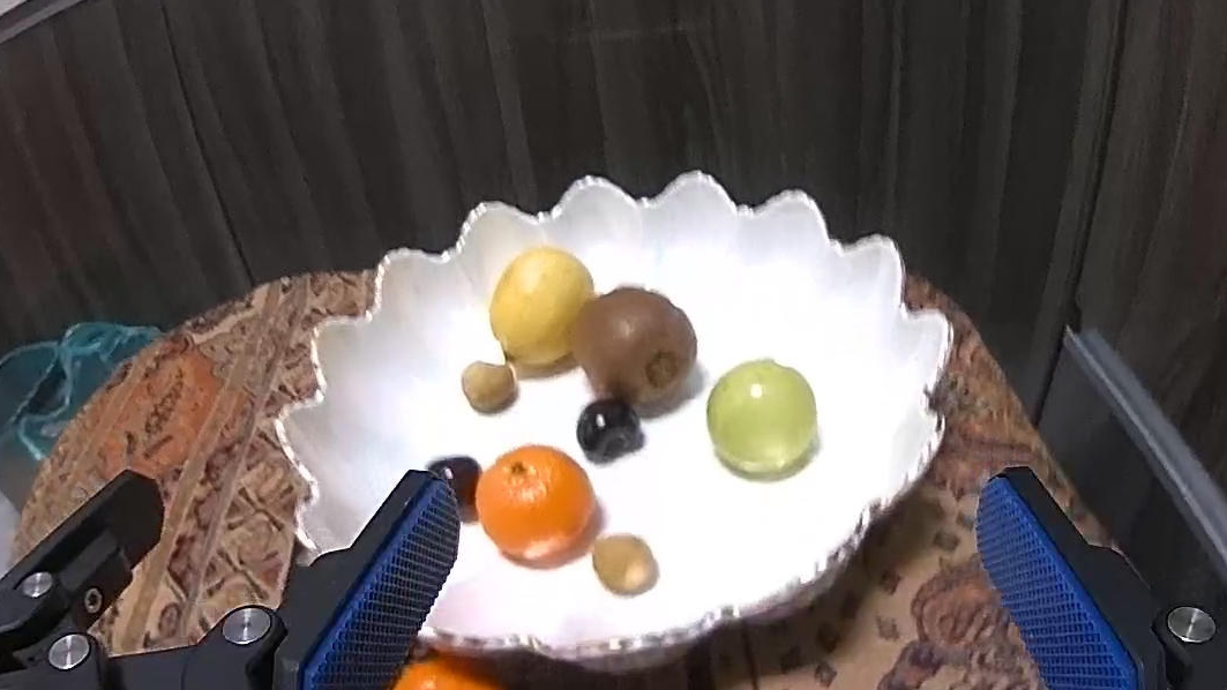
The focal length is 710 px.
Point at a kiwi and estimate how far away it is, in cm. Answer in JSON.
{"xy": [631, 338], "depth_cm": 31.7}
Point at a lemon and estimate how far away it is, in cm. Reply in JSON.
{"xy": [541, 291], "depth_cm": 34.4}
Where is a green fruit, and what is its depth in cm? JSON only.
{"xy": [760, 411], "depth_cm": 28.5}
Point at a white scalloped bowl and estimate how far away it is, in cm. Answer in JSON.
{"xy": [760, 280], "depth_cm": 37.7}
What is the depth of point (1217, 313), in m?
0.31
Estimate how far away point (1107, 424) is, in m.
0.43
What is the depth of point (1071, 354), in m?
0.47
